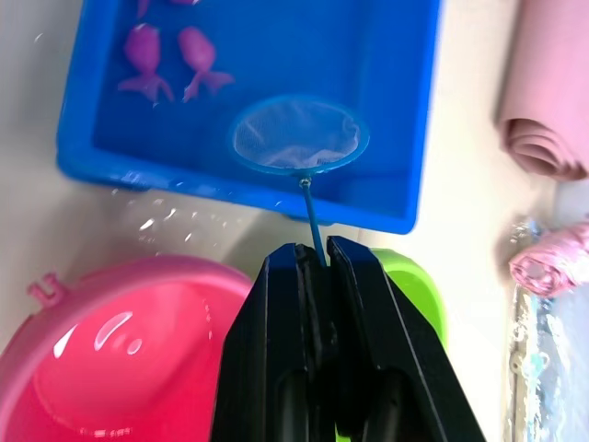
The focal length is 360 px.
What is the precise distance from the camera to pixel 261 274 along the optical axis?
7.2 cm

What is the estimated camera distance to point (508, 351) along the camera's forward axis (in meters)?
0.431

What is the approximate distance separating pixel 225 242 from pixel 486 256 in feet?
1.051

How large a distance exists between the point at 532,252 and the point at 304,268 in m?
0.462

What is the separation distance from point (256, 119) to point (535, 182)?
1.452 feet

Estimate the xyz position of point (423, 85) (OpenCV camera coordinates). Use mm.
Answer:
(84, -86, 233)

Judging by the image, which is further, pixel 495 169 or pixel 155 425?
pixel 495 169

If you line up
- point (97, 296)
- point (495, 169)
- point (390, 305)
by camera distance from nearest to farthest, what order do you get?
point (390, 305), point (97, 296), point (495, 169)

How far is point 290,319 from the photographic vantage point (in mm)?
61

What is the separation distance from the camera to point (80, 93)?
0.144 m

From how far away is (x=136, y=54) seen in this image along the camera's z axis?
18.5 cm

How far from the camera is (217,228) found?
22.8cm

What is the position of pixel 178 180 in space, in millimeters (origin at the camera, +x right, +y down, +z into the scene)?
(-55, -18, 170)

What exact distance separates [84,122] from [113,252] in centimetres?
7.5

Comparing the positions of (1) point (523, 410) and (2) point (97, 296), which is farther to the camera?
(1) point (523, 410)

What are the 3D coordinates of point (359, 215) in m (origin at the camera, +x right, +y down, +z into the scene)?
(0.037, -0.001, 0.208)

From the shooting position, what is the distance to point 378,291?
0.220ft

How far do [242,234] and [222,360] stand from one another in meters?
0.179

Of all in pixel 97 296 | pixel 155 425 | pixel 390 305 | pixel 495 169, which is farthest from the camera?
pixel 495 169

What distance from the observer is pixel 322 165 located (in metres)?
0.184

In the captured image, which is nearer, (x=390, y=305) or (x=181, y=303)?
(x=390, y=305)

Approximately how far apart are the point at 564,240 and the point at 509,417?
0.226m

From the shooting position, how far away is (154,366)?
0.646ft
